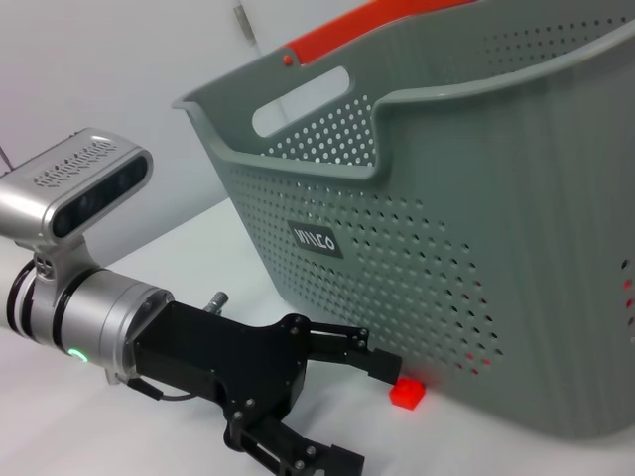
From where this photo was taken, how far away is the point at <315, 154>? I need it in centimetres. Looks like 55.6 cm.
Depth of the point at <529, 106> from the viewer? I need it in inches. Depth: 8.3 in.
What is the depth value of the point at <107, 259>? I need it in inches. It's about 33.5 in away.
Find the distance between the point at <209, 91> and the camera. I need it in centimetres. Around 48.4 cm.
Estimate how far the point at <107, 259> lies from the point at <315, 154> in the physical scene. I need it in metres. That's roughly 0.431 m.
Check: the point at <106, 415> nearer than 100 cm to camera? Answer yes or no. yes
